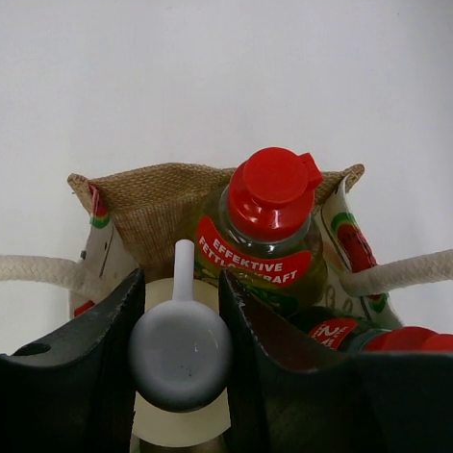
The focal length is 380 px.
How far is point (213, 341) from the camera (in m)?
0.100
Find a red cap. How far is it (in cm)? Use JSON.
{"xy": [271, 193], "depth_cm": 11.6}
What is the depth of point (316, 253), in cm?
16.2
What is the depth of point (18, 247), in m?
0.329
